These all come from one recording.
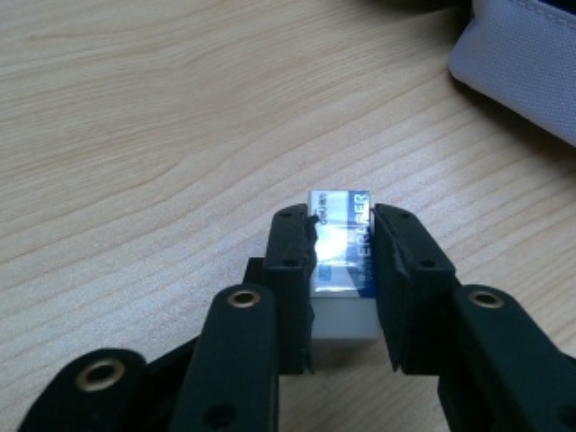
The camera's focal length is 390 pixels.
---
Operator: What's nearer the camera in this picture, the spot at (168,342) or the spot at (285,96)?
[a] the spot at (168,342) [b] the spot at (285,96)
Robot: [a] the spot at (168,342)
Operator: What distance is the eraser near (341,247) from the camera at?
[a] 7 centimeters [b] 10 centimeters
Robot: [b] 10 centimeters
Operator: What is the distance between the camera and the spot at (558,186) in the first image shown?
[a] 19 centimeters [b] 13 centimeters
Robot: [b] 13 centimeters
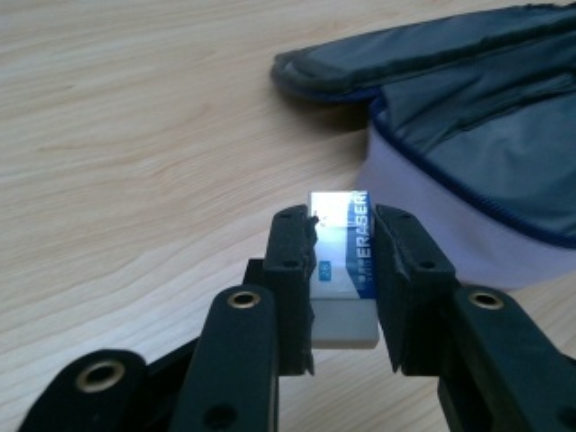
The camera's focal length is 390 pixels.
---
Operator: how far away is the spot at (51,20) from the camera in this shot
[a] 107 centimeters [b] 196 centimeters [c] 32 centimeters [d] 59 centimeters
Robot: [c] 32 centimeters
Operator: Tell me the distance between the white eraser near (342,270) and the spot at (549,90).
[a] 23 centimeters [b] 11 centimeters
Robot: [a] 23 centimeters
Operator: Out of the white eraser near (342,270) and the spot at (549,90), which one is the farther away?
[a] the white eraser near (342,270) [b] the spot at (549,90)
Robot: [b] the spot at (549,90)
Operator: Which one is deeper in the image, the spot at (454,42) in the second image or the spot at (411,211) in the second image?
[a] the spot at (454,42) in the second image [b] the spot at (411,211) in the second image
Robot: [a] the spot at (454,42) in the second image
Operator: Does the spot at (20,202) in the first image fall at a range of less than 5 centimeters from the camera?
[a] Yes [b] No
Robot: [b] No
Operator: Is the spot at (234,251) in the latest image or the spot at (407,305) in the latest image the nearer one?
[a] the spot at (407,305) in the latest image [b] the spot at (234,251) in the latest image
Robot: [a] the spot at (407,305) in the latest image
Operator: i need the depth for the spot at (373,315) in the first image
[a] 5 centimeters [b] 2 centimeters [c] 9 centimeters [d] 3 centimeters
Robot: [c] 9 centimeters
